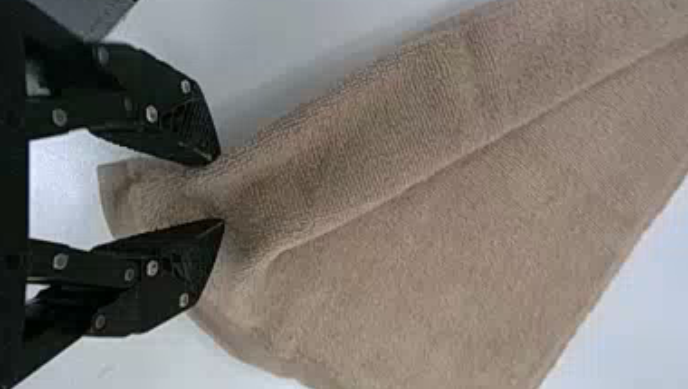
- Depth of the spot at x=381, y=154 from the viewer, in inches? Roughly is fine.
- 9 in
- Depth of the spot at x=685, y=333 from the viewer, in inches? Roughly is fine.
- 13 in
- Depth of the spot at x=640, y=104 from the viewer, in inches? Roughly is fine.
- 10 in
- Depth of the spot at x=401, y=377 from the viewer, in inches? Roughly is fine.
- 10 in
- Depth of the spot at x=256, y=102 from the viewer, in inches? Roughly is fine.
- 8 in
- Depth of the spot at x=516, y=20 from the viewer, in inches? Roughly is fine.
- 9 in
